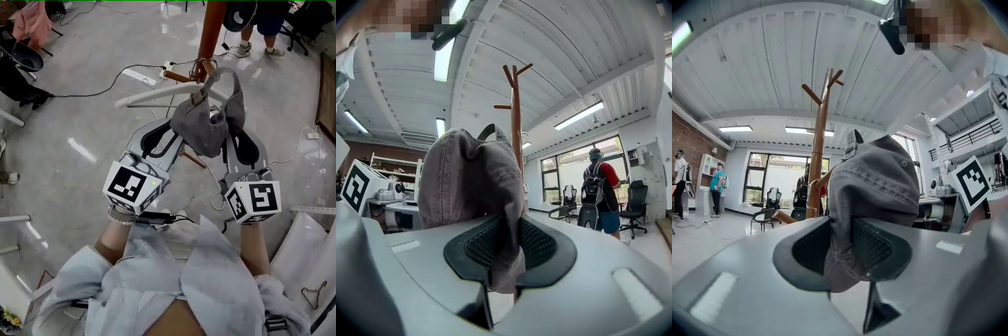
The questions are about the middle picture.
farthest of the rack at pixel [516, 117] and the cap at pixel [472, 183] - the rack
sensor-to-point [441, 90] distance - 1.49m
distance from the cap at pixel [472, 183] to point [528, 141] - 3.81m
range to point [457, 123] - 2.59m
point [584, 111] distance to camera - 1.41m
